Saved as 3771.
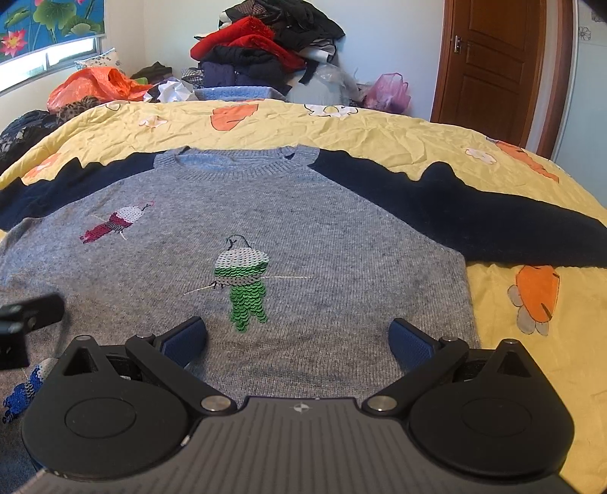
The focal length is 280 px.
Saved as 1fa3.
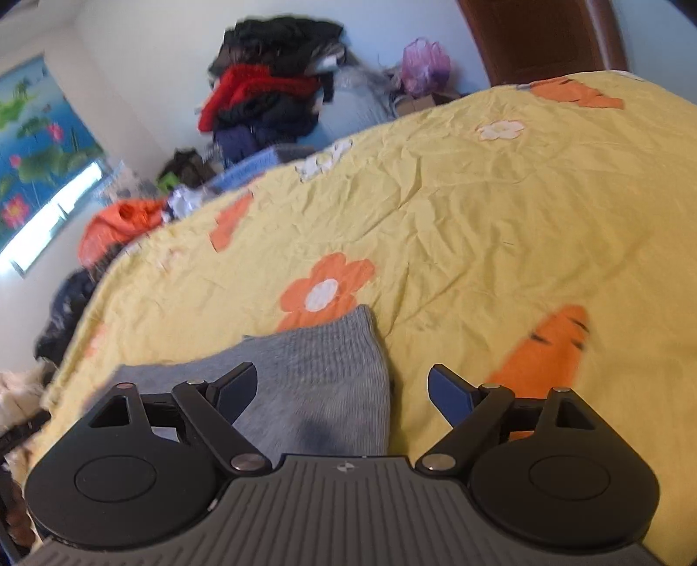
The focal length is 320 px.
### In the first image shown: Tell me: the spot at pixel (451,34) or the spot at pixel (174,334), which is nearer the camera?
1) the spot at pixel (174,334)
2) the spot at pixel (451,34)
1)

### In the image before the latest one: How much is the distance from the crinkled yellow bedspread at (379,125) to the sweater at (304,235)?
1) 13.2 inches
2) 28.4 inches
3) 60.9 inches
1)

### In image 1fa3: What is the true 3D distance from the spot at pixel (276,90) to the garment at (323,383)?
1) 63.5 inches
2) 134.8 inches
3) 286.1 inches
1)

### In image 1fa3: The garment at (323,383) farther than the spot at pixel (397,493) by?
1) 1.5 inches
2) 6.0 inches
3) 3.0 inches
2)

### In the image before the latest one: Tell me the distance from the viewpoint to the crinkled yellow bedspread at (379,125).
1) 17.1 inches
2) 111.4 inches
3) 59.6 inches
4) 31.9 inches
1)

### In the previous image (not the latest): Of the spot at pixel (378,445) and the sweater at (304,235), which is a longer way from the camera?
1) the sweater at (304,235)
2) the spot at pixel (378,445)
1)

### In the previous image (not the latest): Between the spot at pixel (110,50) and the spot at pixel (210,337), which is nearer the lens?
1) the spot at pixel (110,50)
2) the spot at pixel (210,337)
2)

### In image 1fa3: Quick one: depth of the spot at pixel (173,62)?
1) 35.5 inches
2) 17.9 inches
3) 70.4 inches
3)

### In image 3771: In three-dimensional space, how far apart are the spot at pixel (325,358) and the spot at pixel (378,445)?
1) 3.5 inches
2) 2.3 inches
1)

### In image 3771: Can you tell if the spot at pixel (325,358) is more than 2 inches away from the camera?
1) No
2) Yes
2)

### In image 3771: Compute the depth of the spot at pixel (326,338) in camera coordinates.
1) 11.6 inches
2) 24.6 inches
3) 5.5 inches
3)

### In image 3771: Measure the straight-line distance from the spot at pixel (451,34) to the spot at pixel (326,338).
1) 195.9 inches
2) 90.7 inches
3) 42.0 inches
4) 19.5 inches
2)

